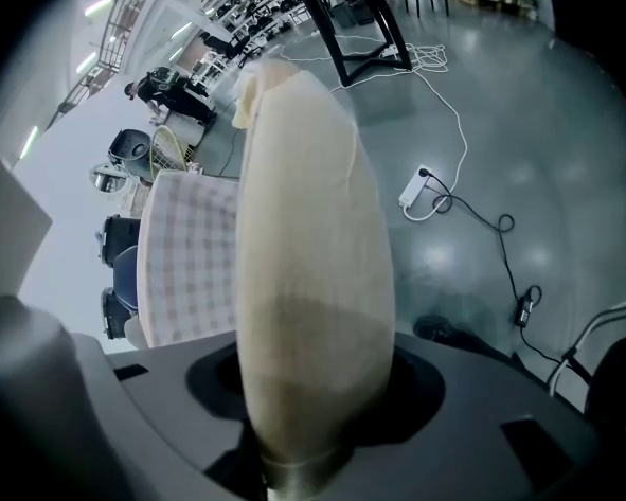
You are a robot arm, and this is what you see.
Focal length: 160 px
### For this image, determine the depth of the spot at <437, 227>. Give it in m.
The distance between the lens and the spot at <437, 227> is 0.523 m.

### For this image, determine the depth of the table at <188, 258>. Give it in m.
The distance between the lens and the table at <188, 258> is 0.446 m.

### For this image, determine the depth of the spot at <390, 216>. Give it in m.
The distance between the lens and the spot at <390, 216> is 0.618 m.

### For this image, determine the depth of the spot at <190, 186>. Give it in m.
The distance between the lens and the spot at <190, 186> is 0.450 m.

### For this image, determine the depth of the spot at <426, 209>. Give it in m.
The distance between the lens and the spot at <426, 209> is 0.548 m.

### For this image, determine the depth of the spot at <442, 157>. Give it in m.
The distance between the lens and the spot at <442, 157> is 0.517 m.

